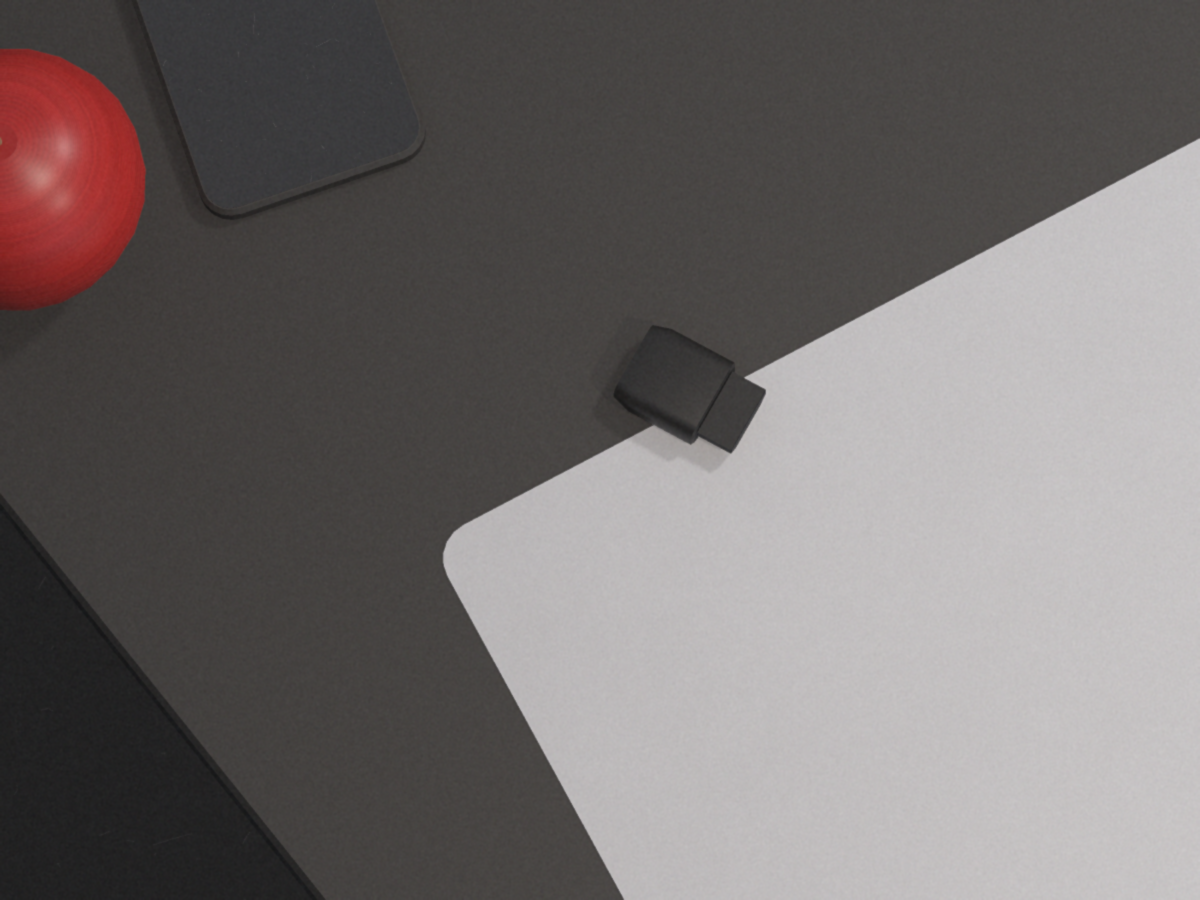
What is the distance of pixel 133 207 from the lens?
162.5 centimetres

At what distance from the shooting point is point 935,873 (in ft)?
5.289

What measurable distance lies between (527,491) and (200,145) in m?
0.157

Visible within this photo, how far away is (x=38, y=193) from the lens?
62.87 inches

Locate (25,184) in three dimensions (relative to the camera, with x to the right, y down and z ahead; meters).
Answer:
(-0.179, -0.083, 1.596)

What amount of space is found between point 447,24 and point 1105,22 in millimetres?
217

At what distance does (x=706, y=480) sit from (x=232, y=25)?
0.218m

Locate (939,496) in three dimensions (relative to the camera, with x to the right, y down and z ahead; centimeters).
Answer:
(10.9, 1.5, 164.3)

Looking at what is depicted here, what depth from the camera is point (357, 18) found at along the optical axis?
167.9 centimetres

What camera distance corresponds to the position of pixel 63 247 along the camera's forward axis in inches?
63.22

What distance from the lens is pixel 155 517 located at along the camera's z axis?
5.399 feet

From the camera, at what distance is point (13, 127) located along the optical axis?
1599 millimetres

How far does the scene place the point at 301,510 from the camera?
164.6 centimetres

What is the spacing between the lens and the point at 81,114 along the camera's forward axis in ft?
5.275

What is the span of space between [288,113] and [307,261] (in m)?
0.049

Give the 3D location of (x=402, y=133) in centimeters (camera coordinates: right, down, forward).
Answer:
(-6.5, -10.3, 166.9)

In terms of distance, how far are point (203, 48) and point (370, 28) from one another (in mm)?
55

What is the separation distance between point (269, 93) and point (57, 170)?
0.101 metres
